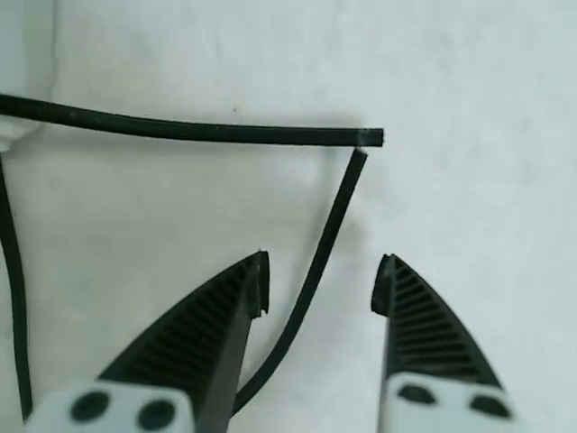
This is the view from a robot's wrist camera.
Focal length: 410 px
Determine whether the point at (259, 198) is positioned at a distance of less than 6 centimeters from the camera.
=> No
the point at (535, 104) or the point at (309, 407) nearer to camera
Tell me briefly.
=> Should be the point at (535, 104).
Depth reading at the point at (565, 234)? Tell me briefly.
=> Close to 13.1 centimeters.
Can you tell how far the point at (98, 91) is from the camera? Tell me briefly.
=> Approximately 12.8 centimeters.
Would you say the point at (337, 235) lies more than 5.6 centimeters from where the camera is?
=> Yes
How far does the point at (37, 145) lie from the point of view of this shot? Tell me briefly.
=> That's 13.5 centimeters.
